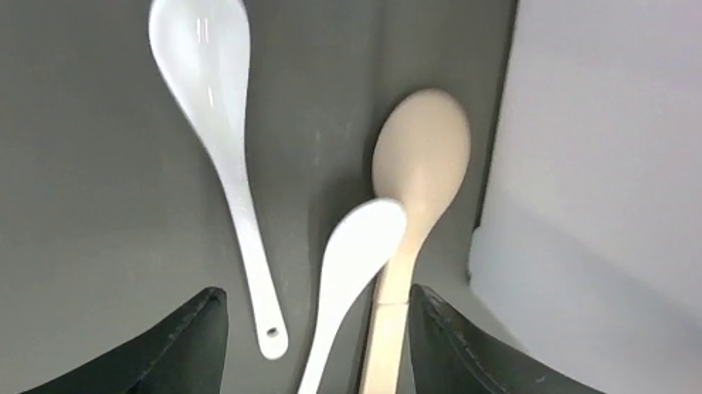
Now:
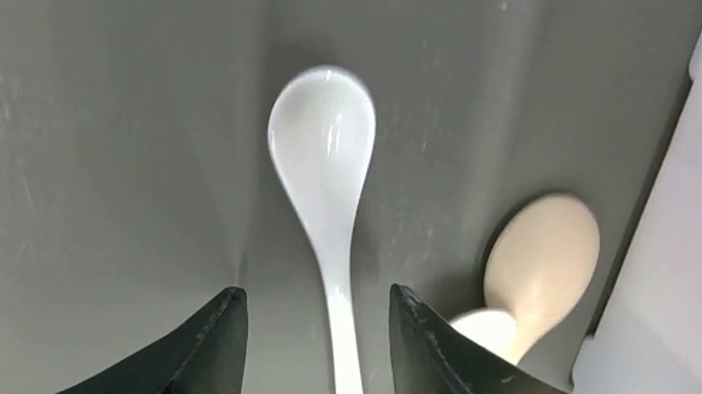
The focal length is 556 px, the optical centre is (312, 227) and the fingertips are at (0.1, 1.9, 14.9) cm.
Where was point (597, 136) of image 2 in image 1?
[452, 33]
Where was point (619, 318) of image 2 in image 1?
[499, 206]
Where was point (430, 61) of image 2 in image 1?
out of view
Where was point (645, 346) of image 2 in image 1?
[530, 232]
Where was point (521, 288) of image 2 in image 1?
[407, 183]
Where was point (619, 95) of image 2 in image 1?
out of view
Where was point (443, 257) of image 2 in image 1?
[332, 158]
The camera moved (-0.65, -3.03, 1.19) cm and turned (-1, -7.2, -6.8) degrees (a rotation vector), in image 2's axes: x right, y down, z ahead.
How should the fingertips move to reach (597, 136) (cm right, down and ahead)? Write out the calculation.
Match in image 1: (452, 33)
Lens distortion: small
Without the rotation = (452, 33) rotated by (1, 7.2, 6.8) degrees = (554, 36)
Shift in y = 36 − 136 = -100 px
Pixels from centre = 36 − 227 = -191 px
Depth = (focal length × move down − pixels from centre × move ahead) ÷ shift = (556 × (-3.03) − (-191) × 1.19) ÷ (-100) = (-1684.68 − (-227.29)) ÷ (-100) = -1457.39 ÷ (-100) = 14.6 cm
Right of the camera = (x − centre x) × depth ÷ focal length = (597 − 312) × 14.6 ÷ 556 = 7.5 cm
Down from the camera = (y − centre y) × depth ÷ focal length = (136 − 227) × 14.6 ÷ 556 = -2.4 cm
From the fingertips = (right, down, depth) − fingertips = (7.5, -2.4, 14.6) − (0.1, 1.9, 14.9) = (7.4, -4.3, -0.3) cm
Would closing now pinch that exact spot? no
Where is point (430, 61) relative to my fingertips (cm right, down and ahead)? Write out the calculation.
Match in image 1: out of view, so can't triangulate
Depth ≈ 13.1 cm
Right of the camera = (x − centre x) × depth ÷ focal length = (430 − 312) × 13.1 ÷ 556 = 2.8 cm
Down from the camera = (y − centre y) × depth ÷ focal length = (61 − 227) × 13.1 ÷ 556 = -3.9 cm
From the fingertips = (right, down, depth) − fingertips = (2.8, -3.9, 13.1) − (0.1, 1.9, 14.9) = (2.7, -5.8, -1.8) cm
Would closing now pinch that exact spot? no
